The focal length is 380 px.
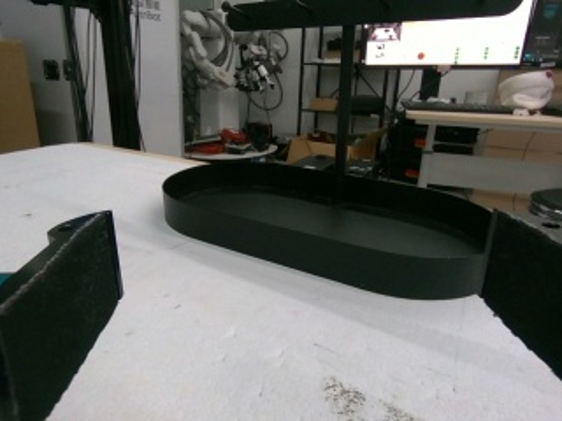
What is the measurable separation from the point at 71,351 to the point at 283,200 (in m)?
0.341

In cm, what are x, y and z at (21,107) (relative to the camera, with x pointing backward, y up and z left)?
(-179.4, 50.7, 127.7)

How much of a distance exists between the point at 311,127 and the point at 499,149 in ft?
5.862

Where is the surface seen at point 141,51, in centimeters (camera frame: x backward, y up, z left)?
(-231.5, 98.9, 86.9)

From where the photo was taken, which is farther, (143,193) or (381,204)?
(143,193)

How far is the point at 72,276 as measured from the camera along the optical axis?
0.072m

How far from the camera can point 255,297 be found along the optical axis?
23.5 centimetres

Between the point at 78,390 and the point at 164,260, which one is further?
the point at 164,260

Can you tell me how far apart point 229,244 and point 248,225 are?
0.028 meters

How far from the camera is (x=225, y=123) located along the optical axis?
10.605ft

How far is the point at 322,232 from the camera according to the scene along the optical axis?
1.098ft

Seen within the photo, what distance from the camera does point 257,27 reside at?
0.362 m

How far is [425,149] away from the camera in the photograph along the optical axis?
1714 mm

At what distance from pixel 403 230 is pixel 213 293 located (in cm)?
18.7

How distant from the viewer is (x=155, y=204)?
0.388 meters

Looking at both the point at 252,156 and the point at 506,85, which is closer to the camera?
the point at 506,85

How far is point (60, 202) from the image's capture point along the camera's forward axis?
15.07 inches

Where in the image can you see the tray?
(325, 228)
